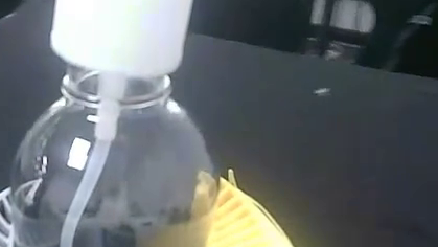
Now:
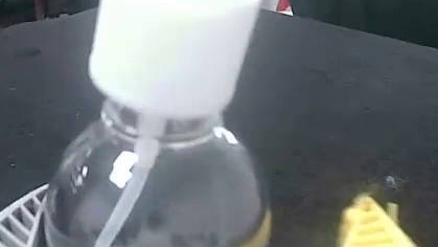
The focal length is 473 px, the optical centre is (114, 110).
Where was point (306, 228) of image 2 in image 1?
hidden
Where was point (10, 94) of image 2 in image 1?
out of view
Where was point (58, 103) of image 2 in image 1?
out of view
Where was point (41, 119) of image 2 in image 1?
out of view
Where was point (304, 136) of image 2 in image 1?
hidden
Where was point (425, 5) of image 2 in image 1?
out of view
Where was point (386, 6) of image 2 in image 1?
out of view
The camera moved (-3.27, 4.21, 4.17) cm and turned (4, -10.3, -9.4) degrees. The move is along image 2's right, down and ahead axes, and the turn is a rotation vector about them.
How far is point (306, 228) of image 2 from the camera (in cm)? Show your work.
In image 1: hidden, so can't triangulate
Depth by eye ≈ 21.9 cm
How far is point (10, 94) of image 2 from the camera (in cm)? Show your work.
In image 1: out of view, so can't triangulate
Depth by eye ≈ 34.6 cm
